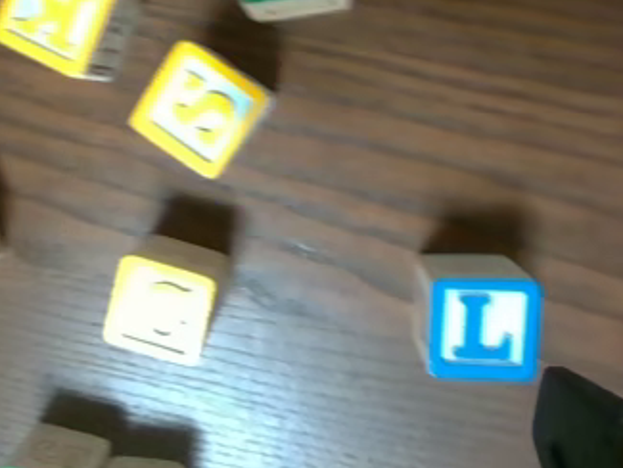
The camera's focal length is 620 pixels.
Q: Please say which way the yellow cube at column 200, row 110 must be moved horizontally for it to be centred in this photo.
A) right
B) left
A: A)
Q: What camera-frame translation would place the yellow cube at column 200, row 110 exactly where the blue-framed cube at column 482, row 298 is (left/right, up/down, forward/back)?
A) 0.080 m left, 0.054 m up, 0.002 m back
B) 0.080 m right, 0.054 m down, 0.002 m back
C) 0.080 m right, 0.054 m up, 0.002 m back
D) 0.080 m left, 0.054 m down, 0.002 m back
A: B)
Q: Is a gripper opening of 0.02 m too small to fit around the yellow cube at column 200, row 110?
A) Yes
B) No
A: A)
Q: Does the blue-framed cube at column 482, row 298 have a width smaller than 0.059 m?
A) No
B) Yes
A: B)
